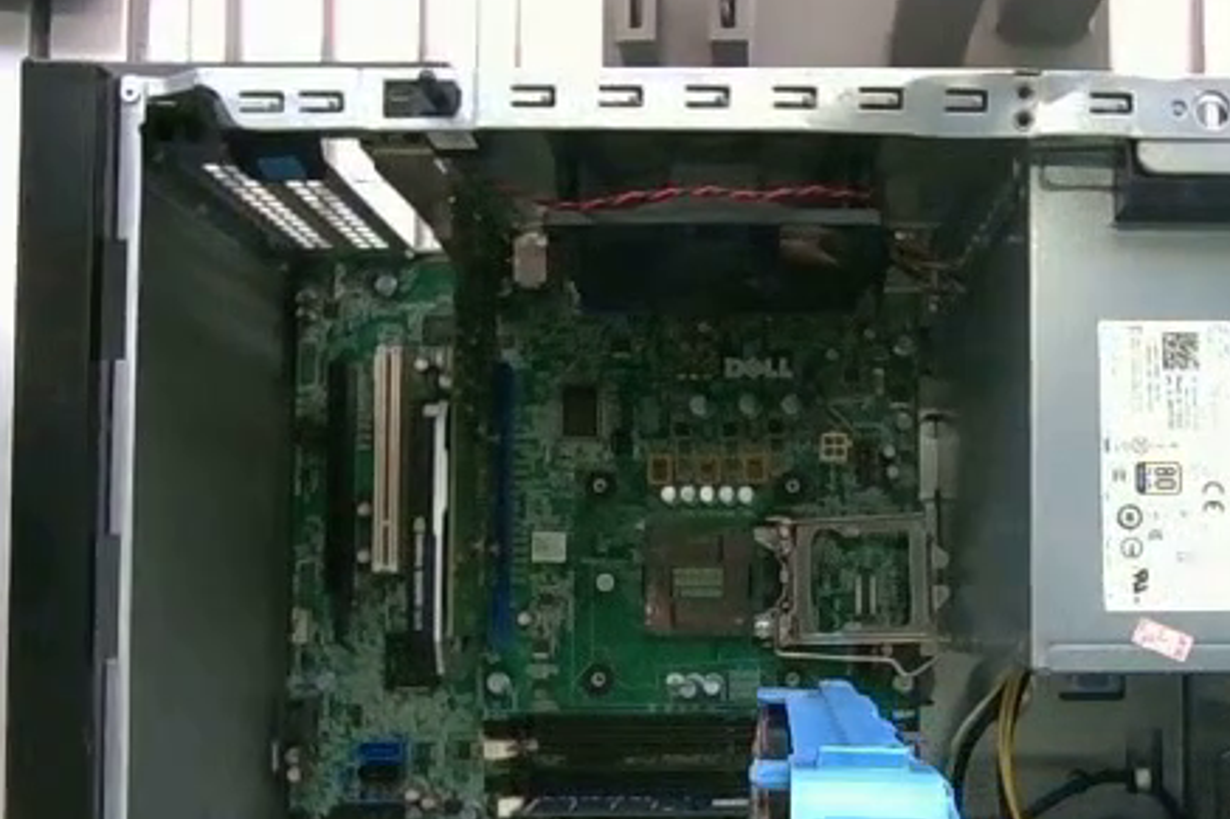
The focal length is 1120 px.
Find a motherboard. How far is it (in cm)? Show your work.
Position in the image: (584, 524)
Edges: (295, 567), (933, 590)
Size in the image = √((933 - 295)² + (590 - 567)²) = 638 px
Physical size ≈ 24.4 cm
Distance = focal length × physical size / size in the image = 1120 × 24.4 / 638 = 42.8 cm
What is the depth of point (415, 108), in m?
0.281
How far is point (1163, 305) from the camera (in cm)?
29.8
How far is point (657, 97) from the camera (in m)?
0.281
